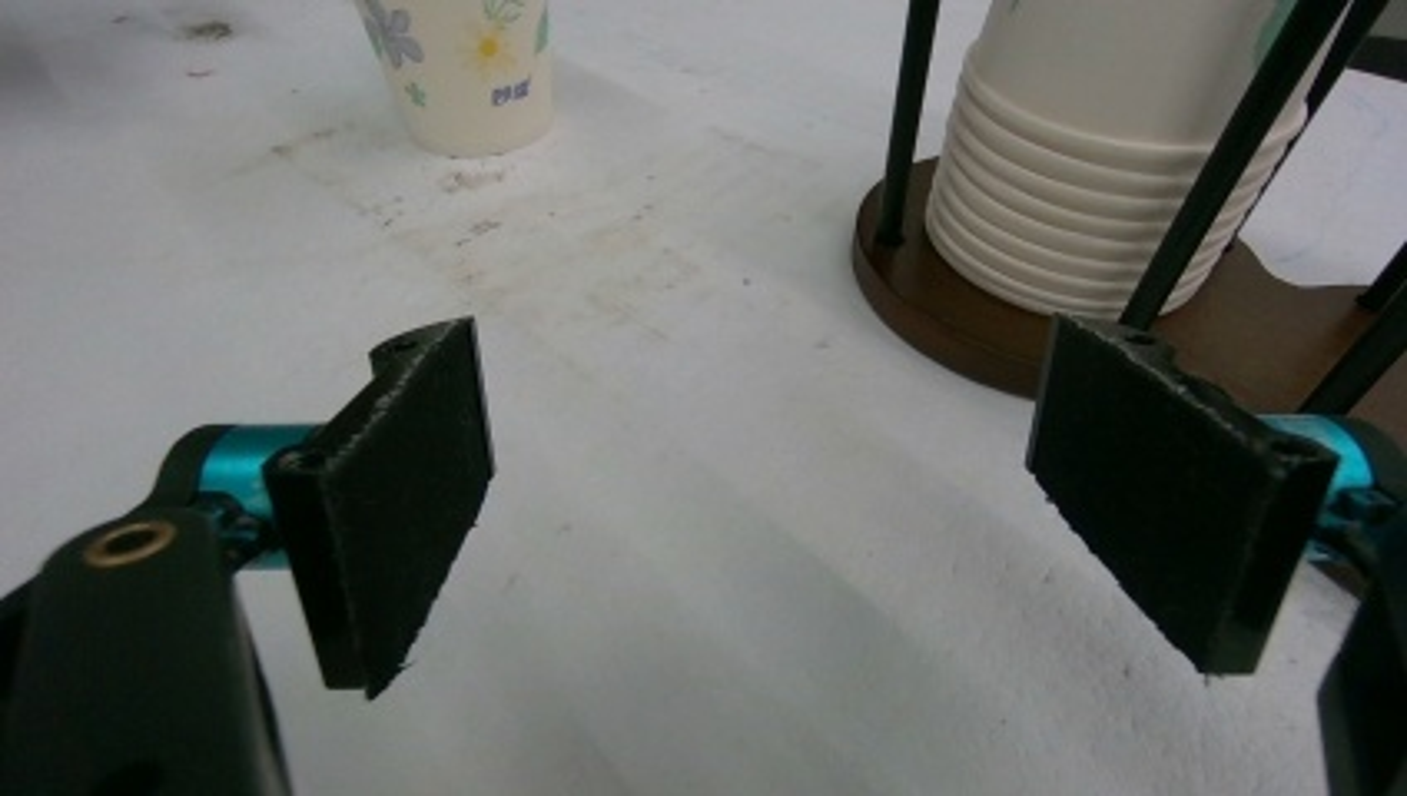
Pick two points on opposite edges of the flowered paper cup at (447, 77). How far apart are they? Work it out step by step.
Real span ≈ 5.3 cm
Edge pixels: (386, 77), (549, 77)
Span in pixels = 549 − 386 = 163 px
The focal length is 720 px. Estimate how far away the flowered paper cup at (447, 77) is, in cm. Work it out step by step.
Distance = focal length × real span / span in pixels = 720 × 5.3 / 163 = 23.4 cm
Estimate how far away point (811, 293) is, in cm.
19.9
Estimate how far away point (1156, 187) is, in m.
0.15
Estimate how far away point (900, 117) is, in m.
0.17
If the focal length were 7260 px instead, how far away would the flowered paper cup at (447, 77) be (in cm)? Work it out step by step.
Distance = focal length × real span / span in pixels = 7260 × 5.3 / 163 = 236.1 cm
